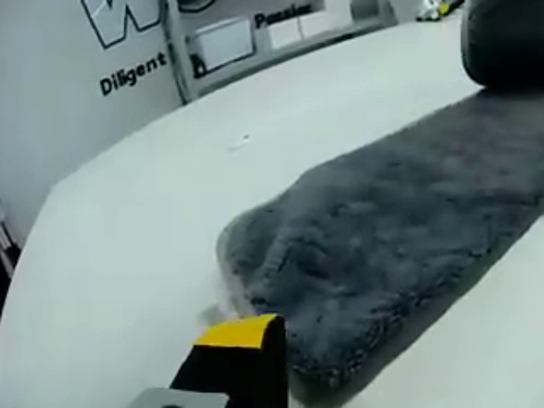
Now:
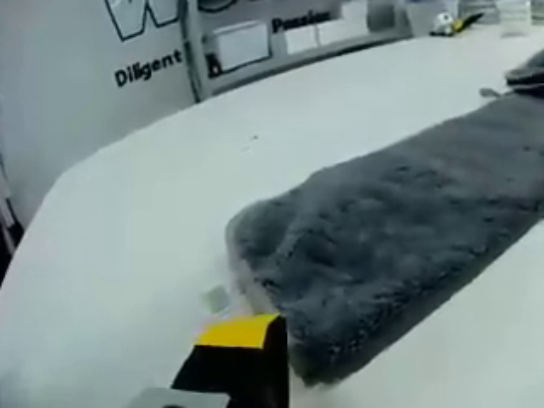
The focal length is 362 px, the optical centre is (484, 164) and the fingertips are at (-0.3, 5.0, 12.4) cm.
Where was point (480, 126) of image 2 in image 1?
[472, 115]
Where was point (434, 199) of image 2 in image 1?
[428, 197]
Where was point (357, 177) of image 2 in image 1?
[347, 176]
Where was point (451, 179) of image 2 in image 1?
[445, 174]
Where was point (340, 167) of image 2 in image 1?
[330, 165]
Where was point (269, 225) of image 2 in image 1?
[259, 236]
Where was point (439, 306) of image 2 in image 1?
[440, 316]
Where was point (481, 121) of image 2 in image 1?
[473, 109]
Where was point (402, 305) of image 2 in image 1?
[400, 318]
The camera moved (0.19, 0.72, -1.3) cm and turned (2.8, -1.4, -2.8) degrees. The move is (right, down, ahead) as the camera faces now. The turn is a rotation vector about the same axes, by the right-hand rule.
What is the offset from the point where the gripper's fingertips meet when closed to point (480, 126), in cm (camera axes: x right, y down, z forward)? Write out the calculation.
Same point in image 1: (472, 115)
Lens distortion: small
Corrected for the turn = (472, 115) rotated by (-2.8, 1.4, 2.8) degrees = (483, 133)
Parallax in y = 133 - 126 = 7 px, too small to triangulate
Estimated depth: about 35.2 cm
Right of the camera = (x - centre x) * depth / focal length = (480 - 484) * 35.2 / 362 = -0.4 cm
Down from the camera = (y - centre y) * depth / focal length = (126 - 164) * 35.2 / 362 = -3.7 cm
From the fingertips = (right, down, depth) - fingertips = (-0.4, -3.7, 35.2) - (-0.3, 5.0, 12.4) = (-0.1, -8.7, 22.8) cm
If I closed now, would that point be between the fingertips? no
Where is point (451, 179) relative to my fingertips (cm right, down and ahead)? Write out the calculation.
Same point in image 1: (445, 174)
Lens distortion: small
Corrected for the turn = (445, 174) rotated by (-2.8, 1.4, 2.8) degrees = (453, 190)
Parallax in y = 190 - 179 = 11 px
Pixels from centre = 190 - 164 = 26 px
Depth = (focal length * move down - pixels from centre * move ahead) / parallax = (362 * 0.72 - 26 * (-1.3)) / 11 = (260.64 - (-33.8)) / 11 = 294.44 / 11 = 26.8 cm
Right of the camera = (x - centre x) * depth / focal length = (451 - 484) * 26.8 / 362 = -2.4 cm
Down from the camera = (y - centre y) * depth / focal length = (179 - 164) * 26.8 / 362 = 1.1 cm
From the fingertips = (right, down, depth) - fingertips = (-2.4, 1.1, 26.8) - (-0.3, 5.0, 12.4) = (-2.1, -3.9, 14.4) cm
If I closed now, would that point be between the fingertips? no
